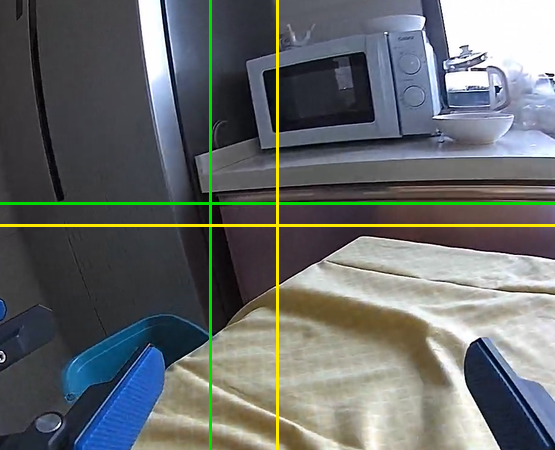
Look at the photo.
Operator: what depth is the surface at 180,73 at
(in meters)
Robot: 0.78
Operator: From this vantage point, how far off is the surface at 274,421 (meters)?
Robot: 0.23
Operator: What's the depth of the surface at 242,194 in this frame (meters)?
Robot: 0.80
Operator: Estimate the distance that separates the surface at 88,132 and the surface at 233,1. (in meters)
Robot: 0.55
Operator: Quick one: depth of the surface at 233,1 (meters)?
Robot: 0.94
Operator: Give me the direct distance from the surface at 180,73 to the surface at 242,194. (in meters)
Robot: 0.32
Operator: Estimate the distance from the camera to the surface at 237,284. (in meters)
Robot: 0.95
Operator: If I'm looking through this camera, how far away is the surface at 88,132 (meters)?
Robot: 0.84
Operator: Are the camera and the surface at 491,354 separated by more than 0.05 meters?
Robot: yes
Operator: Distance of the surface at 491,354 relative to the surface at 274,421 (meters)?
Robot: 0.19
